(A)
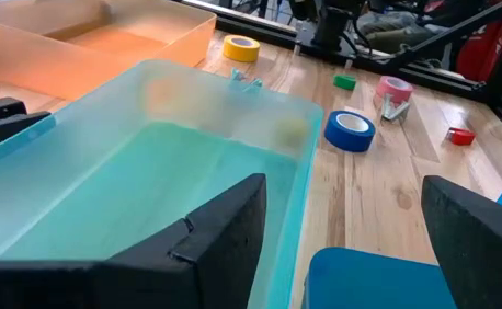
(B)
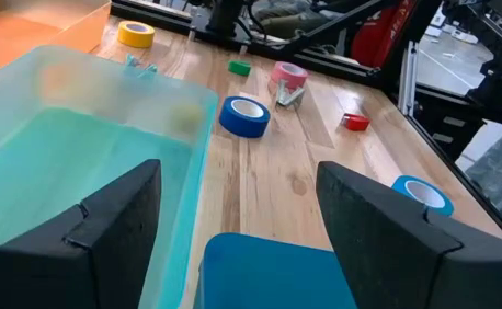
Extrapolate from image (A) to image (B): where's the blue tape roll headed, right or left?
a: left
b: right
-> a: left
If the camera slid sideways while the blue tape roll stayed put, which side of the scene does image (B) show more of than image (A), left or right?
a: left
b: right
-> b: right
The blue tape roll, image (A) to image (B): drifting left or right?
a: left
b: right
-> a: left
